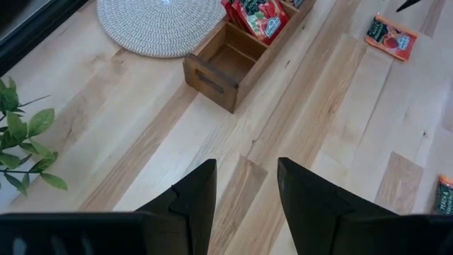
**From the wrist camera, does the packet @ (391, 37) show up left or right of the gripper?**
Right.

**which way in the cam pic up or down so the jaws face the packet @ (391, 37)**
Up.

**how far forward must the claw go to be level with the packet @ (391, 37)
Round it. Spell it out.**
Thirty centimetres.

